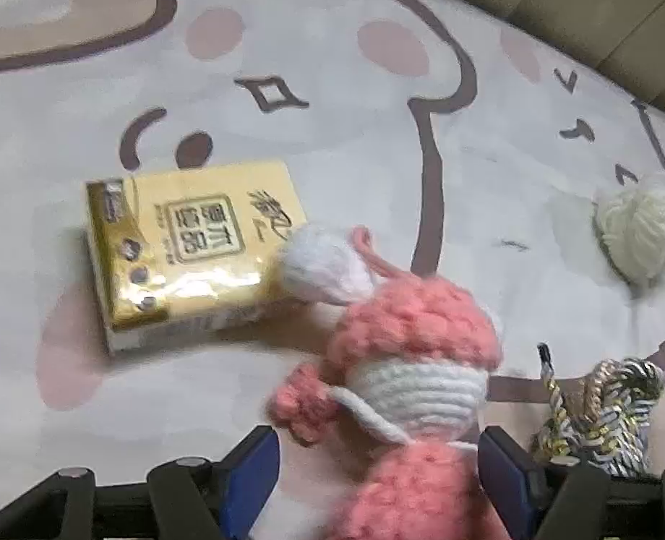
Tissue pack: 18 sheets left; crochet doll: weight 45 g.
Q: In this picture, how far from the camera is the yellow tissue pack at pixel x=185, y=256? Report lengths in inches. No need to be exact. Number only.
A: 6
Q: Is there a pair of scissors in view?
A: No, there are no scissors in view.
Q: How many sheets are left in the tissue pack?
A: 18 sheets
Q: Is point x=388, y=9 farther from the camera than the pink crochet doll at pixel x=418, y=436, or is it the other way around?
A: point x=388, y=9
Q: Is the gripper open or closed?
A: It is open.
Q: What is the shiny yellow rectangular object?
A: It looks like a pack of tissues.
